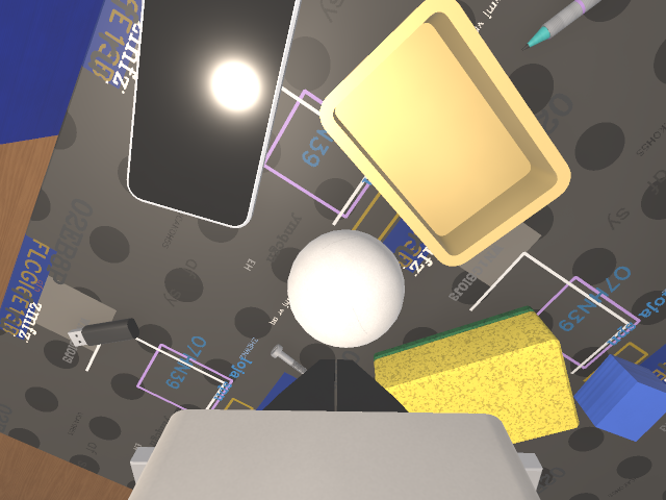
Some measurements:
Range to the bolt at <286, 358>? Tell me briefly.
The depth of the bolt at <286, 358> is 27.6 cm.

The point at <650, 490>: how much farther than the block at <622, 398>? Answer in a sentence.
Depth-wise, the point at <650, 490> exceeds the block at <622, 398> by 7.1 cm.

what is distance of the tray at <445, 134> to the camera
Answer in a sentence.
In camera coordinates, the tray at <445, 134> has a depth of 21.5 cm.

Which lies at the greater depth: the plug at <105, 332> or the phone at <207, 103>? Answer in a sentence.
Of the plug at <105, 332> and the phone at <207, 103>, the camera is farther from the plug.

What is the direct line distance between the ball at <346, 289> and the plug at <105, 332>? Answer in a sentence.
A string stretched from the ball at <346, 289> to the plug at <105, 332> would measure 19.0 cm.

